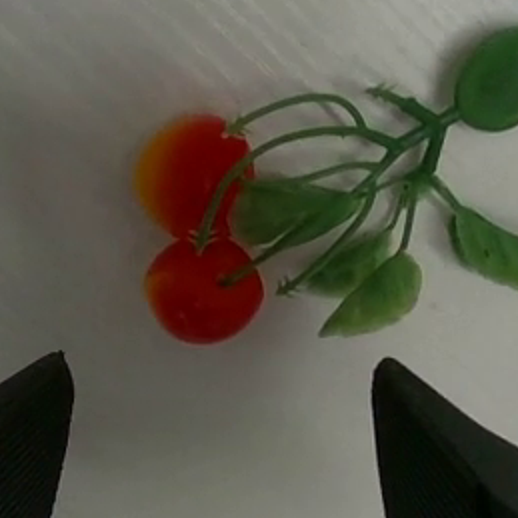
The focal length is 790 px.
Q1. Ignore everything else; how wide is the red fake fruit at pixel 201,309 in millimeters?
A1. 22

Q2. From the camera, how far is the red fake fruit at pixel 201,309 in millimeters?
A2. 172

